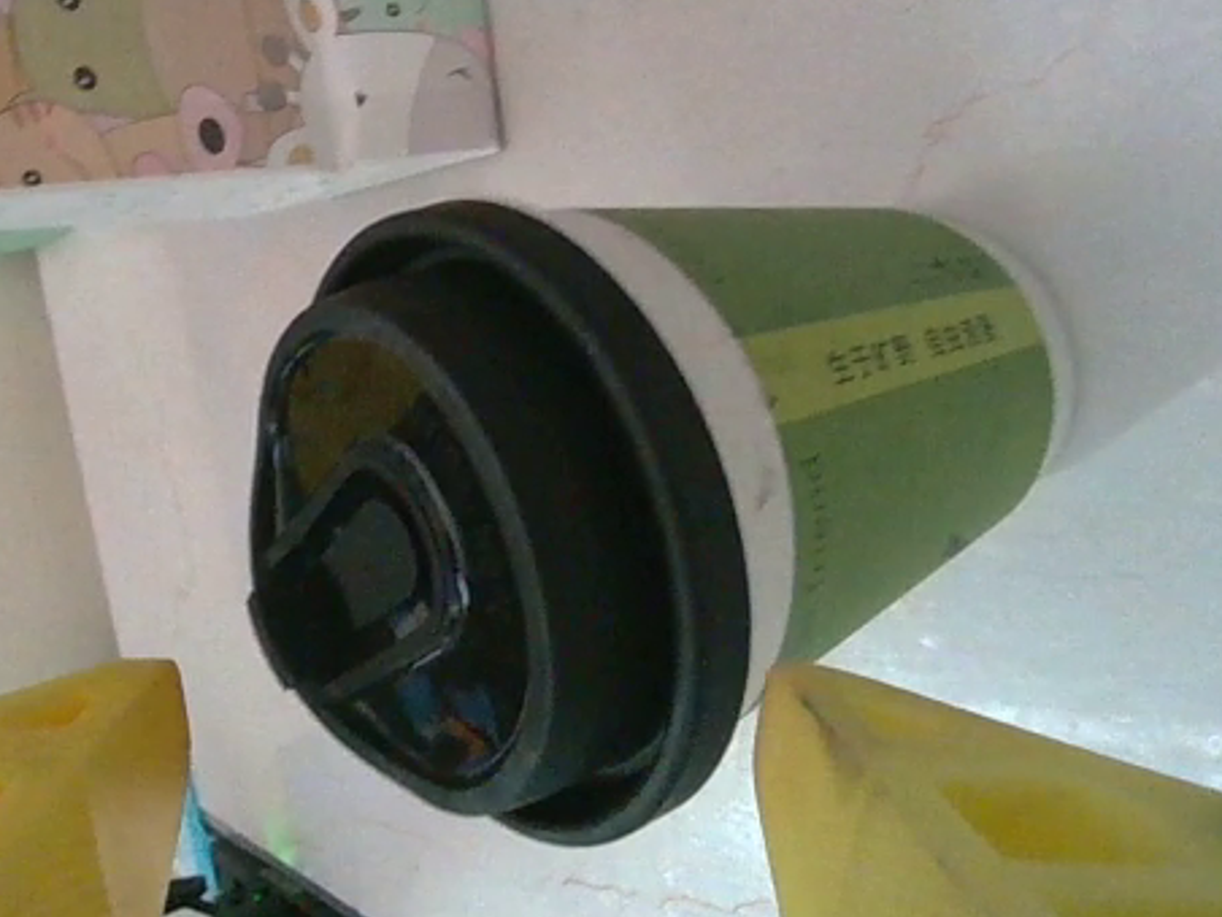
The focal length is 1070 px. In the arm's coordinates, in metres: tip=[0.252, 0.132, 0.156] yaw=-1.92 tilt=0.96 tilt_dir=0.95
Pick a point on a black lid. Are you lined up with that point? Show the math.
Black lid: pixel (501, 601)
Going straight down, the gripper lands at: (732, 603)
Error right in the image ≈ -0.019 m
Error up in the image ≈ -0.003 m
Image right, in the arm's axes = (cos(yaw), sin(yaw)) = (cos(-1.92), sin(-1.92)) = (-0.342, -0.940)
Image up, in the arm's axes = (-sin(yaw), cos(yaw)) = (0.940, -0.342)
Move = error right * image right + error up * image up = -0.019 * (-0.342, -0.940) + (-0.003) * (0.940, -0.342) = (0.004, 0.019) m
Goal = tip + move = (0.252, 0.132) + (0.004, 0.019) = (0.256, 0.151) m
Length of the move = sqrt(0.004^2 + 0.019^2) = 0.019 m
Lined up (within 0.02 m)? 0.019 < 0.02, so yes
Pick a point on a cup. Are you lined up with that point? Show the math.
Cup: pixel (598, 466)
Going straight down, the gripper lands at: (732, 603)
Error right in the image ≈ -0.014 m
Error up in the image ≈ 0.013 m
Image right, in the arm's axes = (cos(yaw), sin(yaw)) = (cos(-1.92), sin(-1.92)) = (-0.342, -0.940)
Image up, in the arm's axes = (-sin(yaw), cos(yaw)) = (0.940, -0.342)
Move = error right * image right + error up * image up = -0.014 * (-0.342, -0.940) + 0.013 * (0.940, -0.342) = (0.017, 0.009) m
Goal = tip + move = (0.252, 0.132) + (0.017, 0.009) = (0.269, 0.141) m
Length of the move = sqrt(0.017^2 + 0.009^2) = 0.019 m
Lined up (within 0.02 m)? 0.019 < 0.02, so yes
